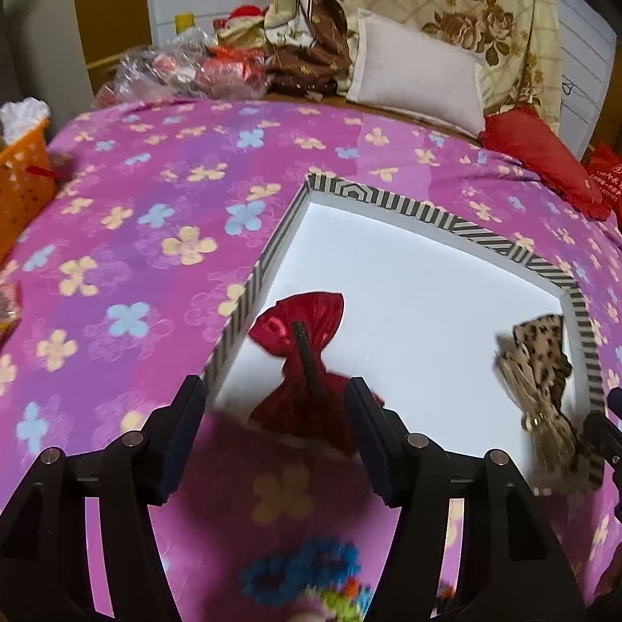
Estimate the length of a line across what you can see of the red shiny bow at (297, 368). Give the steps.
True size ≈ 9.1 cm
Opposite edges: (292, 295), (303, 438)
Size in pixels = √((303 − 292)² + (438 − 295)²) = 143 px
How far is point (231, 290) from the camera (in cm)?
22.6
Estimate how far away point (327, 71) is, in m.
0.535
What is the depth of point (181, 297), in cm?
22.3
